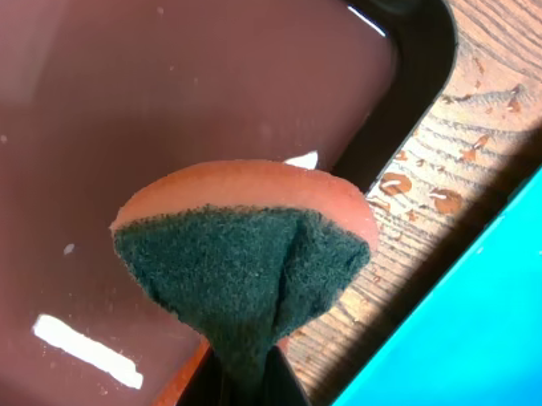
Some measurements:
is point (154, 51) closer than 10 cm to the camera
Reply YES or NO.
NO.

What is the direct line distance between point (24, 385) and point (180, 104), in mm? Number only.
161

